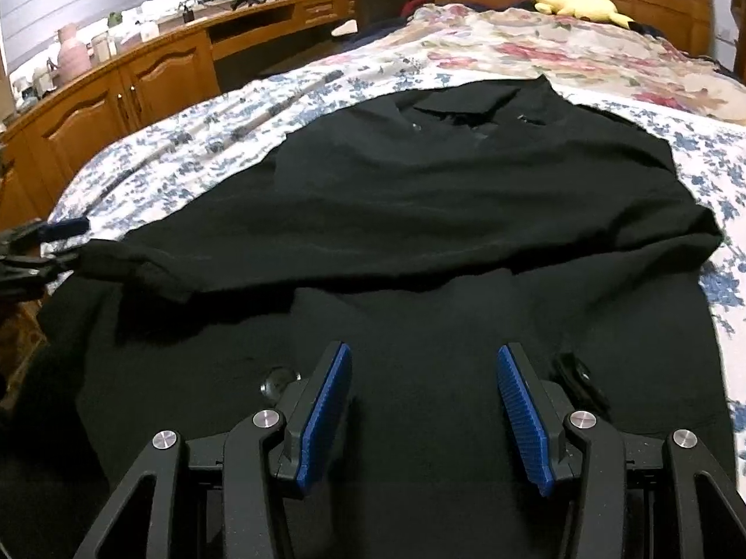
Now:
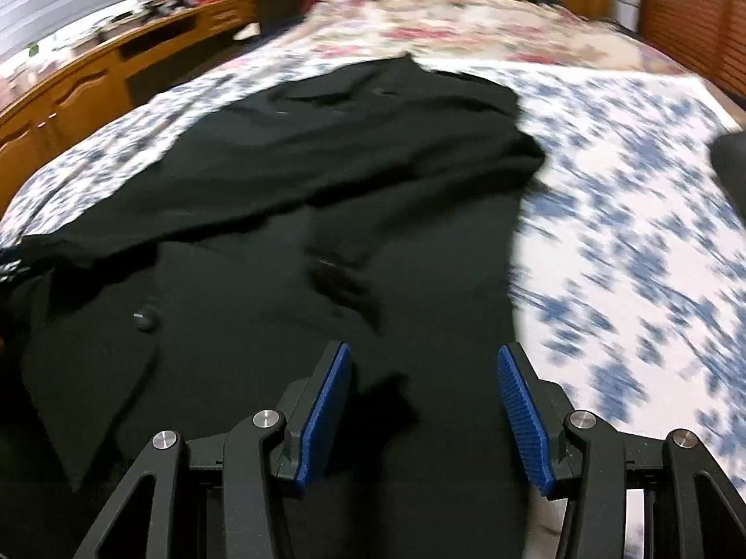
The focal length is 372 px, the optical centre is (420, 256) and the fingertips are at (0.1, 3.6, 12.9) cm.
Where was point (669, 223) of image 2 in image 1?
out of view
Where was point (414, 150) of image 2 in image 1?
[613, 214]
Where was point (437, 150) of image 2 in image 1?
[631, 216]
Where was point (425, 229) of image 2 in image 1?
[634, 319]
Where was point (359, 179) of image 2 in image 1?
[556, 243]
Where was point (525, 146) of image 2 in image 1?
[706, 221]
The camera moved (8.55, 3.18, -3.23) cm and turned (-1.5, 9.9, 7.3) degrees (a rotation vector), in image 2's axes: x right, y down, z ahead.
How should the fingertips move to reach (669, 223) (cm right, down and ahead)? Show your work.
In image 1: out of view, so can't triangulate
Estimated depth ~ 25.2 cm
Right of the camera ~ 20.3 cm
Down from the camera ~ -2.7 cm
Offset = (right, down, depth) - fingertips = (20.3, -2.7, 25.2) - (0.1, 3.6, 12.9) = (20.2, -6.3, 12.3) cm
If I closed now, would that point be between the fingertips? no
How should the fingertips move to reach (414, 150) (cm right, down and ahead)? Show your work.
In image 1: (613, 214)
Lens distortion: too large to triangulate
Estimated depth ~ 28.0 cm
Right of the camera ~ -0.5 cm
Down from the camera ~ -8.2 cm
Offset = (right, down, depth) - fingertips = (-0.5, -8.2, 28.0) - (0.1, 3.6, 12.9) = (-0.6, -11.8, 15.1) cm
If I closed now, would that point be between the fingertips? no
